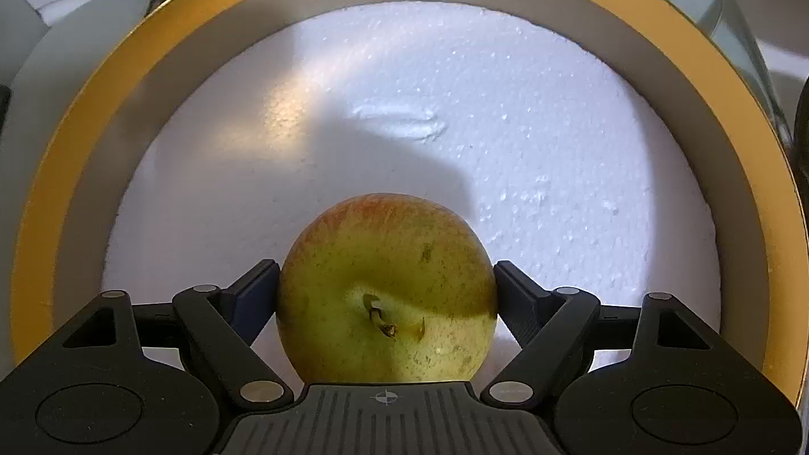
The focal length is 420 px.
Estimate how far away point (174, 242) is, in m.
0.21
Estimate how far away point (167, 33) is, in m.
0.21
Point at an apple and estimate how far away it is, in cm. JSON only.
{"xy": [386, 290], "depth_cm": 10.7}
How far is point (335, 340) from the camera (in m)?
0.11
